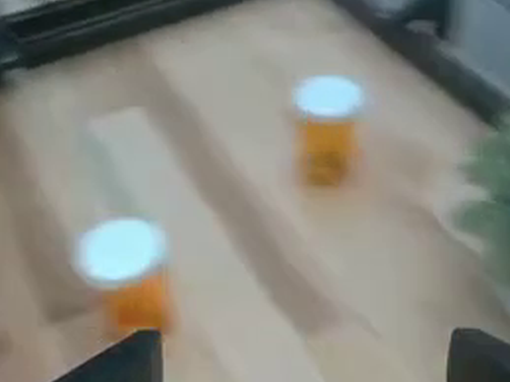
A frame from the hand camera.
With x growing to the right, is centre_x minus the white cap near column 119, row 253's x greater than zero?
Answer:
yes
Ignoring the half of the frame that the white cap near column 119, row 253 is in, which half remains to look at, right or left?
Answer:
right
